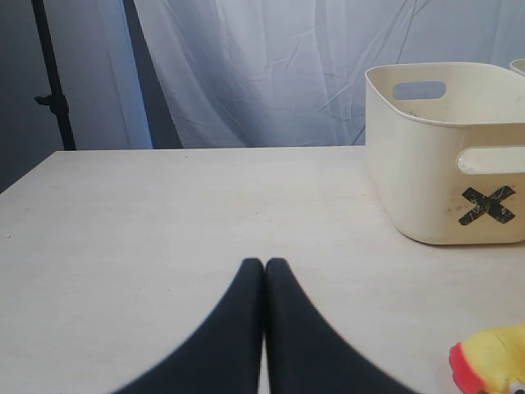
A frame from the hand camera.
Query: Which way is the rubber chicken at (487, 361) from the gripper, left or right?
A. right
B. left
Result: A
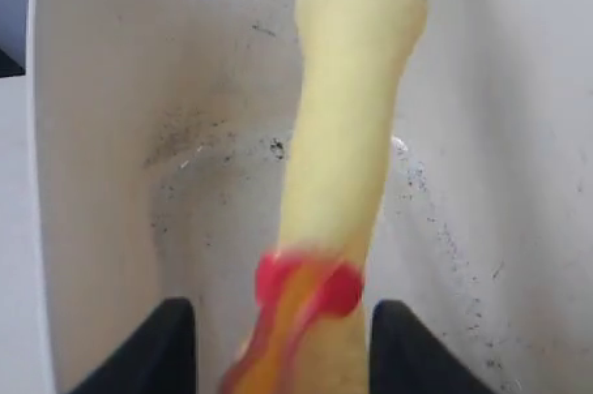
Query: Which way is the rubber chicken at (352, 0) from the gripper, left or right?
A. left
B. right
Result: B
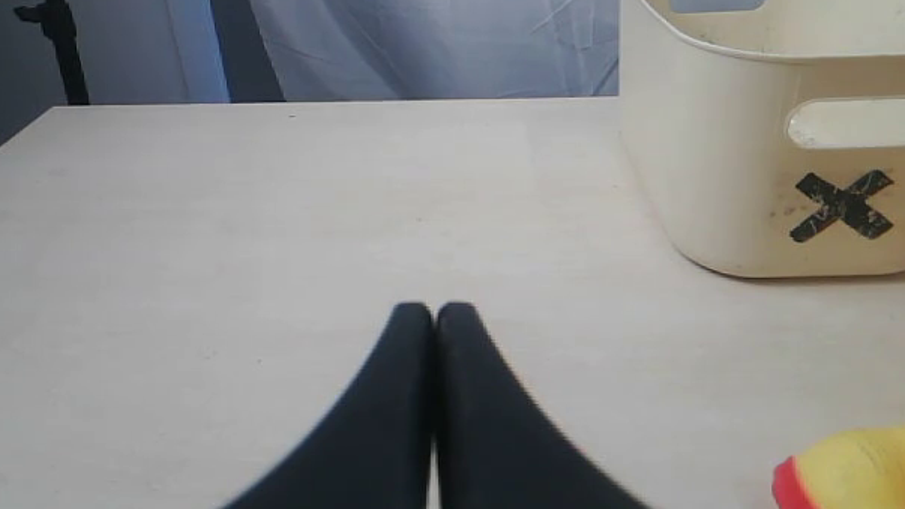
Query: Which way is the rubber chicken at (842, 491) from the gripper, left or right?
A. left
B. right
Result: B
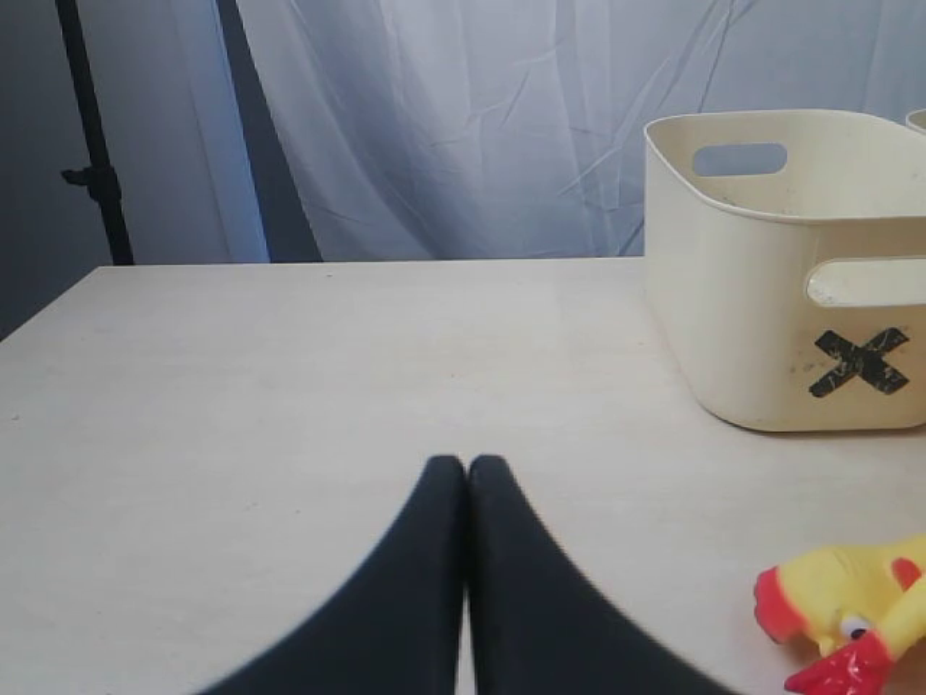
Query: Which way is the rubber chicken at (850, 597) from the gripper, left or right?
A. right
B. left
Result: A
